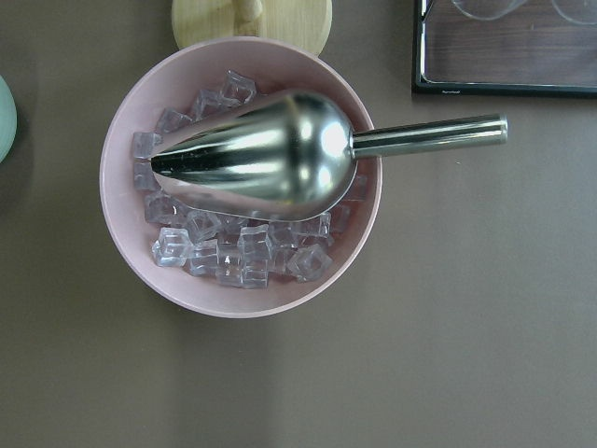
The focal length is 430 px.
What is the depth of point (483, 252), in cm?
38.9
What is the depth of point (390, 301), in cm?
38.9
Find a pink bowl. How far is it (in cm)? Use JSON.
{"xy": [278, 65], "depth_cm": 32.6}
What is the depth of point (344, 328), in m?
0.389
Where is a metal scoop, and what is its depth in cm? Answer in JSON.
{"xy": [274, 159], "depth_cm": 28.9}
